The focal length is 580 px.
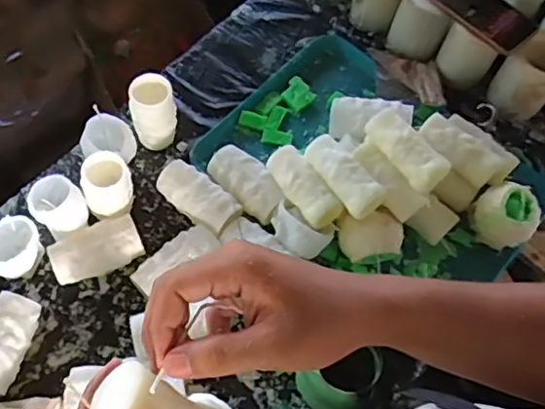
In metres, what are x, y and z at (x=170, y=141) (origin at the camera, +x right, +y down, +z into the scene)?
(-0.155, -0.094, 0.854)

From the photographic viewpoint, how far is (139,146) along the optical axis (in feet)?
2.776

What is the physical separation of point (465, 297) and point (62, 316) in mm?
547

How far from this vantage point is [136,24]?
1679 mm

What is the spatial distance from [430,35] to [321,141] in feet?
1.011

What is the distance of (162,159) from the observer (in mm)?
859

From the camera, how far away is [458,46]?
0.907 meters

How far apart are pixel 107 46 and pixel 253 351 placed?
4.648ft

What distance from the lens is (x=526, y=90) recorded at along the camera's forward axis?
0.902 meters

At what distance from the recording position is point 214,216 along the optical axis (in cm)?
76.5

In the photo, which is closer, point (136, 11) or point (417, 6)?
point (417, 6)

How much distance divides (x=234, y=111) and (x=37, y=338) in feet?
1.392

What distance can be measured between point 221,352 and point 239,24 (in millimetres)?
755

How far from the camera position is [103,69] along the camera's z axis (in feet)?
5.011

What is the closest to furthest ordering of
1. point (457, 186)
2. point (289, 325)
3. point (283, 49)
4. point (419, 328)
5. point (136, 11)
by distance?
1. point (289, 325)
2. point (419, 328)
3. point (457, 186)
4. point (283, 49)
5. point (136, 11)

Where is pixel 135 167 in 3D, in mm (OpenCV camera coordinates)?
(-204, -54, 837)

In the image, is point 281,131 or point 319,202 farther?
point 281,131

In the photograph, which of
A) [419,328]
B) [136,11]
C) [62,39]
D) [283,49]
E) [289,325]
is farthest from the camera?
[136,11]

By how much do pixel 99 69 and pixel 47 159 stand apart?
284 millimetres

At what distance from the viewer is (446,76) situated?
95.4 cm

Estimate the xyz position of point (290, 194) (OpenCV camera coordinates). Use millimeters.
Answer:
(21, -14, 773)

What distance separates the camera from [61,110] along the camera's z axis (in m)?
1.470

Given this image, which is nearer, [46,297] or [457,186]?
[46,297]
